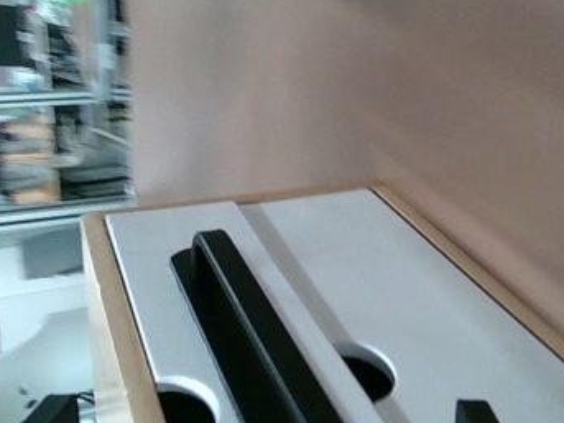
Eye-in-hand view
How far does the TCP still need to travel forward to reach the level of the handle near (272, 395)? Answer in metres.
around 0.072 metres

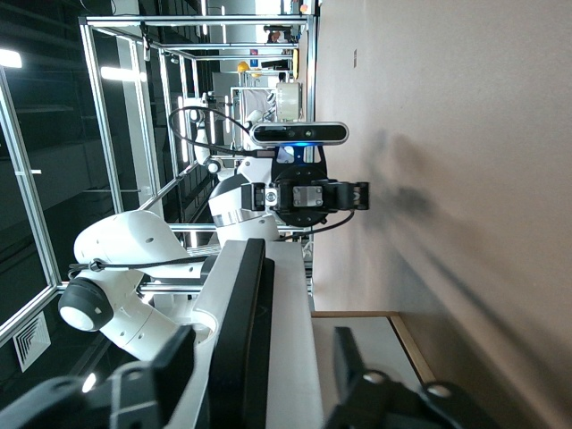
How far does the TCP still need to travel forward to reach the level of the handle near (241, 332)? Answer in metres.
around 0.008 metres

